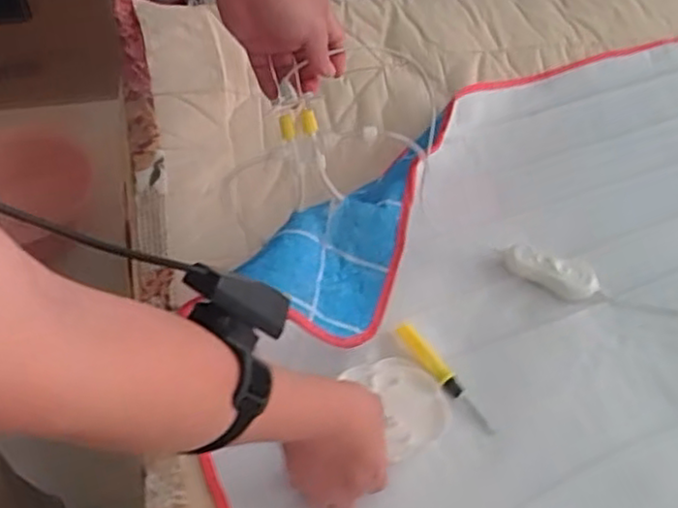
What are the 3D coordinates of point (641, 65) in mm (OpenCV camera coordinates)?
(470, -292, 1082)

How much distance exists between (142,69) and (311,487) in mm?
619

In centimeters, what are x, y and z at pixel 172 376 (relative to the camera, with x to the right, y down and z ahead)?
(-8.6, 6.3, 36.1)

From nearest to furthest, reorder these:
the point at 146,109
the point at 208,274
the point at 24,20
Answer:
the point at 208,274, the point at 146,109, the point at 24,20

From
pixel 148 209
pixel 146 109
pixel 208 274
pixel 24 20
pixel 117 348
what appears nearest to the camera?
pixel 117 348

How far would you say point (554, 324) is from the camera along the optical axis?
74.7 centimetres

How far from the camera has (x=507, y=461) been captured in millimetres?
649

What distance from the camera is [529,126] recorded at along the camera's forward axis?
962mm

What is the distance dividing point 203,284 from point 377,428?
0.210 metres

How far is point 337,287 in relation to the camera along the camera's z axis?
66.7cm

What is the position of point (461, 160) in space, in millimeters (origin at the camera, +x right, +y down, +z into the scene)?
(155, -118, 880)

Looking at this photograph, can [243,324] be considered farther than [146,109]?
No

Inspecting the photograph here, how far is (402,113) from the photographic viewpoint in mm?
921

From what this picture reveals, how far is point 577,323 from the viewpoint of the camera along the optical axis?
745 mm

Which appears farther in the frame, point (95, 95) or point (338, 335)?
point (95, 95)

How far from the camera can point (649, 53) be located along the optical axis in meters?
1.090

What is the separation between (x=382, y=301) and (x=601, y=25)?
677 mm

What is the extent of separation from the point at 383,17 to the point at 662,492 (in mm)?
732

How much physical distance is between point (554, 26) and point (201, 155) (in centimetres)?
60.3

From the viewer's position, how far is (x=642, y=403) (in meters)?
0.694

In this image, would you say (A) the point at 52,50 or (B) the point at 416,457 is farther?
(A) the point at 52,50

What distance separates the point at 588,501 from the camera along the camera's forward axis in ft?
2.065
